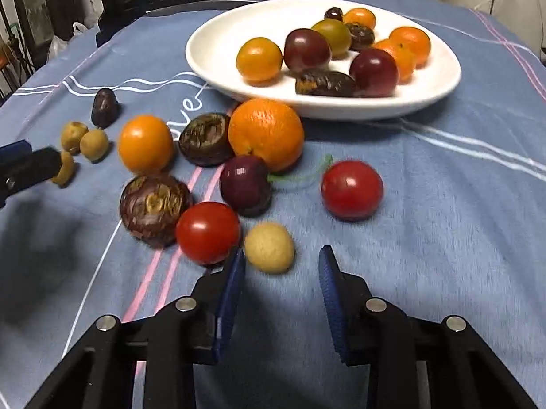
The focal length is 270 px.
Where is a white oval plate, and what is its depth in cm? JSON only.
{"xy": [214, 44], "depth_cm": 24.5}
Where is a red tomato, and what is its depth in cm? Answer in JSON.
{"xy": [207, 230], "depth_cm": 11.5}
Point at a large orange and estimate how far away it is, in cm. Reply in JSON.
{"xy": [266, 130], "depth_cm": 14.0}
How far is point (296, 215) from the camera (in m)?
0.143
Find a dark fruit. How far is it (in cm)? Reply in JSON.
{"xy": [244, 185], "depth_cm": 13.1}
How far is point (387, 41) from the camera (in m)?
0.196
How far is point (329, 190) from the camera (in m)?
0.131
